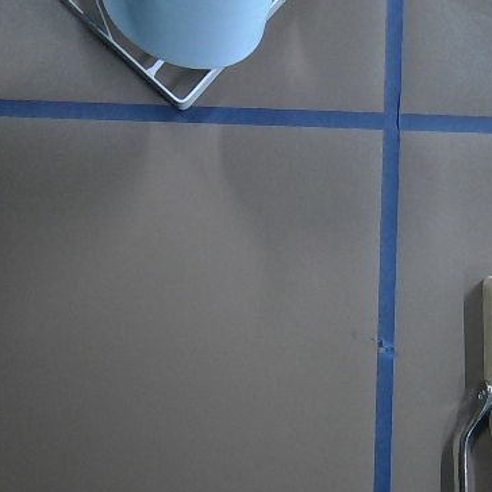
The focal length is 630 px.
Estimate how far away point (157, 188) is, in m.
0.36
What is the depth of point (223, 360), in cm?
36.7
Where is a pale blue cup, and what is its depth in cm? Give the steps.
Pixel: (187, 27)
Edge pixels: (119, 28), (262, 28)
Apparent span = 262 - 119 = 143 px
Real span ~ 6.0 cm
Distance = focal length * real span / apparent span = 630 * 6.0 / 143 = 26.4 cm
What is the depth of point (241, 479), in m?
0.37
